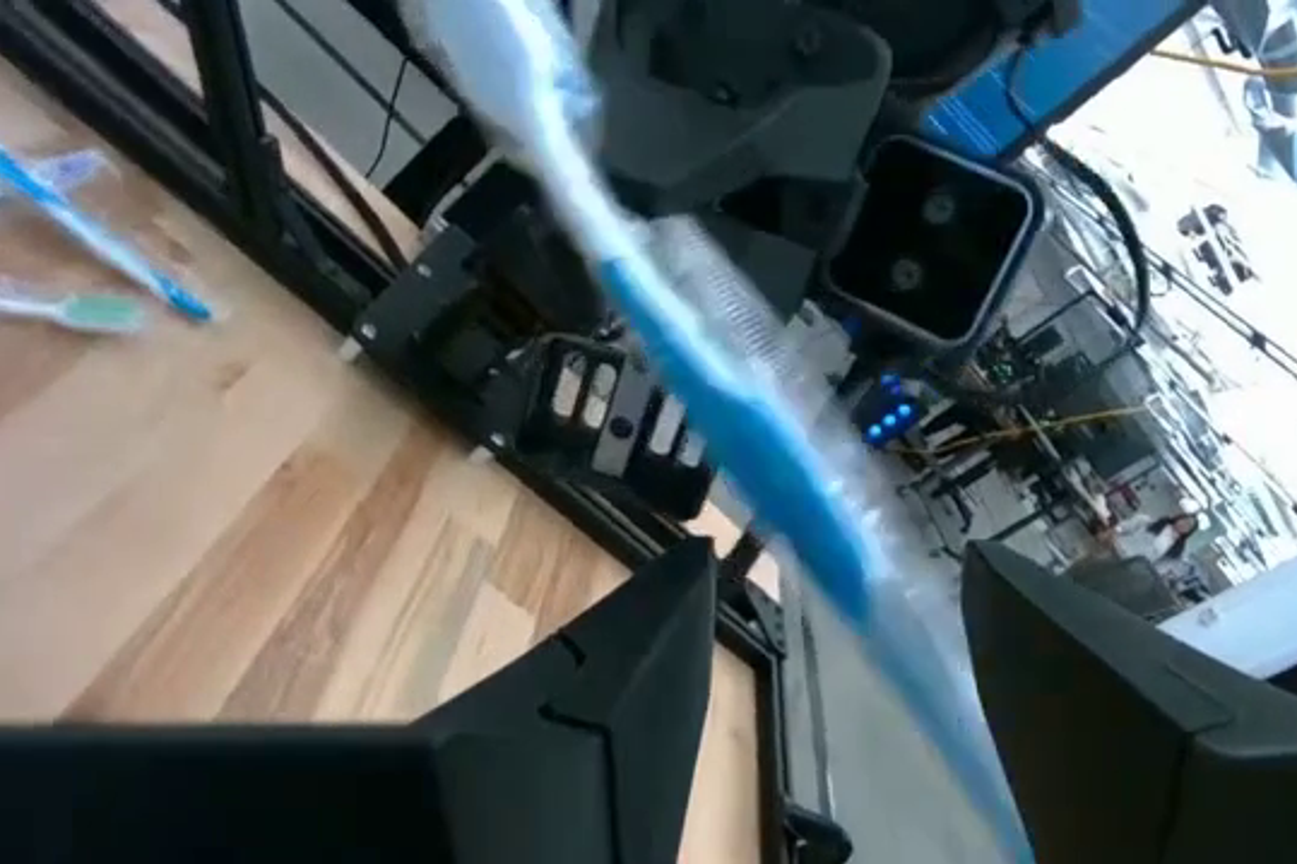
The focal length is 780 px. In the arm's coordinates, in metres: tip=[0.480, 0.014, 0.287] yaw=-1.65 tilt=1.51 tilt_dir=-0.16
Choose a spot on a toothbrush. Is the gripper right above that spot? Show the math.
Toothbrush: at (147, 273)
Spot straight below the gripper: (840, 567)
Error right in the image ≈ -0.178 m
Error up in the image ≈ 0.302 m
Image right, in the arm's axes = (cos(yaw), sin(yaw)) = (cos(-1.65), sin(-1.65)) = (-0.079, -0.997)
Image up, in the arm's axes = (-sin(yaw), cos(yaw)) = (0.997, -0.079)
Move = error right × image right + error up × image up = -0.178 × (-0.079, -0.997) + 0.302 × (0.997, -0.079) = (0.315, 0.154) m
New position = tip + move = (0.480, 0.014) + (0.315, 0.154) = (0.795, 0.168) m
Length of the move = √(0.315² + 0.154²) = 0.351 m
Lined up (within 0.02 m)? 0.351 ≥ 0.02, so no
